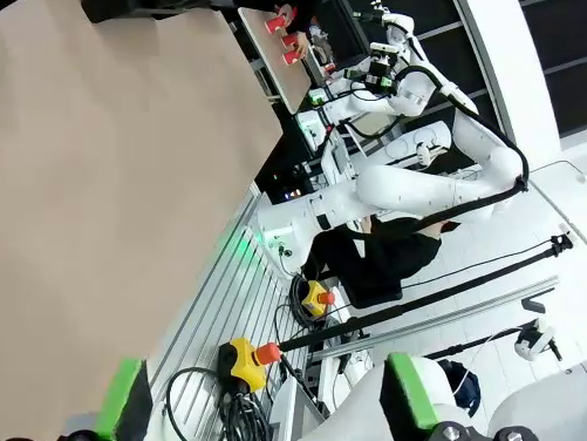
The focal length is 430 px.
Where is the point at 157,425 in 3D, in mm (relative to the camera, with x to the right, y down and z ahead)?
(-186, 282, 519)

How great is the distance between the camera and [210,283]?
0.829m

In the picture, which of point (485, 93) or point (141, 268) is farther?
point (485, 93)

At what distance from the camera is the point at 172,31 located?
29.51 inches

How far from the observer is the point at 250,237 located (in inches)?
42.51

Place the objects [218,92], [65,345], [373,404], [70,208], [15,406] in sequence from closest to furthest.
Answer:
[15,406] → [65,345] → [70,208] → [373,404] → [218,92]

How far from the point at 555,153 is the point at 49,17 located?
16.945 feet

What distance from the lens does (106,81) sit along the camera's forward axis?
19.47 inches

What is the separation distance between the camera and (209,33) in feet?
3.089

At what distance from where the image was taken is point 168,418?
1.797 ft

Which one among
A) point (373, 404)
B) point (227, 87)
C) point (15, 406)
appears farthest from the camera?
point (227, 87)

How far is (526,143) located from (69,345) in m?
5.062

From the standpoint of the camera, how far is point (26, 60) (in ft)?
1.191

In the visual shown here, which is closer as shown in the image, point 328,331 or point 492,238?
point 328,331

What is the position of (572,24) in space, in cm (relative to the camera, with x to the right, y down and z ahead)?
(303.9, -216.7, 357.0)

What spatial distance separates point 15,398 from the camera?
242 millimetres

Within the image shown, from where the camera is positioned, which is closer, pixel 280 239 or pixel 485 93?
pixel 280 239

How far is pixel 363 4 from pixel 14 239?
15.986 ft

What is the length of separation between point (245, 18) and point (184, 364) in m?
1.790

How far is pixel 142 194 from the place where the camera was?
0.490 meters

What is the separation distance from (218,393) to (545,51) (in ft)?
15.661

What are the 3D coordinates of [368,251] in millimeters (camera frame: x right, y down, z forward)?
(474, 192, 2648)

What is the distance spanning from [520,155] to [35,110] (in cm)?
104.4
